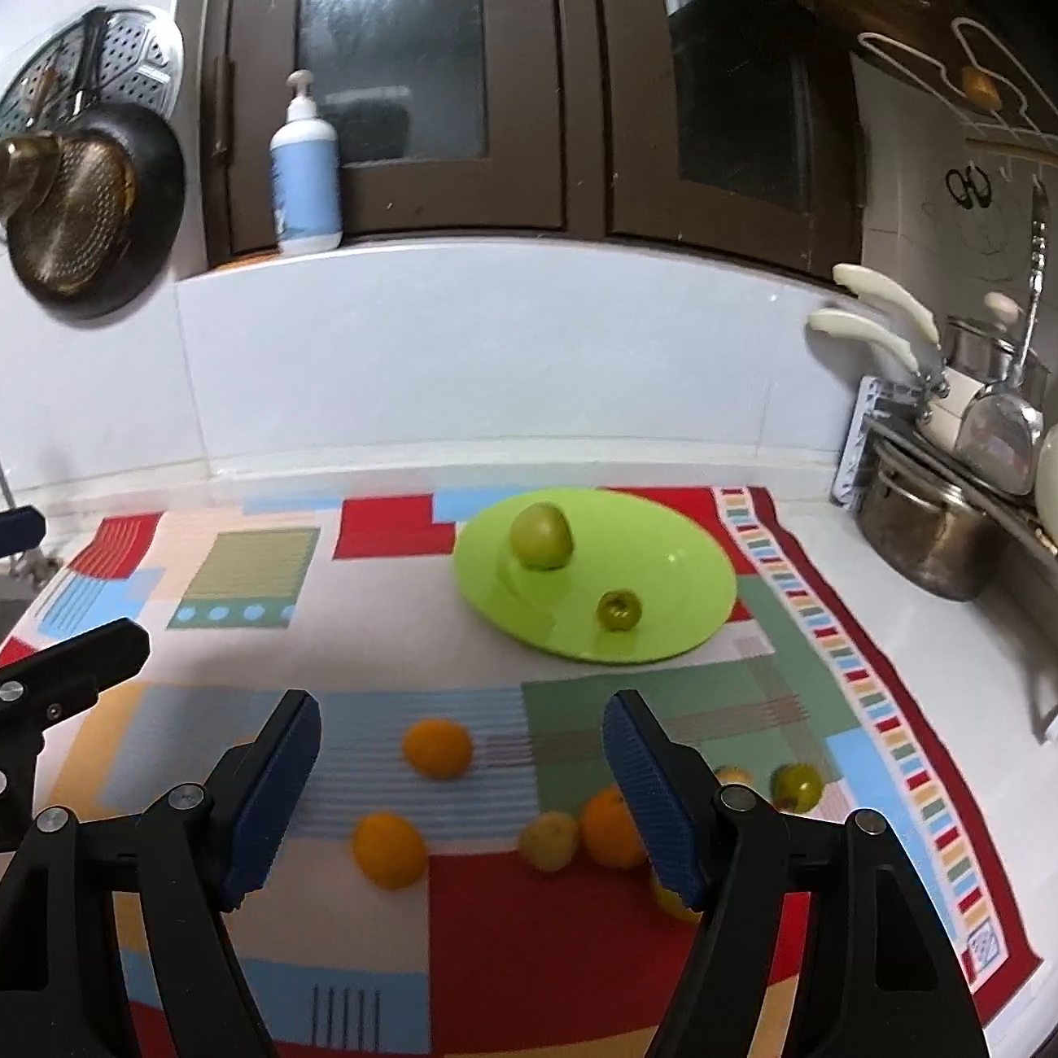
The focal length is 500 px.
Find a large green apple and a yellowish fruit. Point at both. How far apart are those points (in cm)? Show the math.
Large green apple: at (539, 535), depth ≈ 37.0 cm
Yellowish fruit: at (547, 838), depth ≈ 19.2 cm
Offset across the image ≈ 14.1 cm
Depth offset = 37.0 − 19.2 = 17.8 cm
Straight-line distance = √(offset across the image² + depth offset²) = √(14.1² + 17.8²) = 22.7 cm
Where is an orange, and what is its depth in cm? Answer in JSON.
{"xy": [386, 850], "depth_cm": 18.8}
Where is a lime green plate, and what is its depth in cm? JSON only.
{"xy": [681, 570], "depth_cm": 37.5}
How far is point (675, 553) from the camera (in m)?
0.392
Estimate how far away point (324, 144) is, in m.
0.312
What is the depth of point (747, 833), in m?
0.060
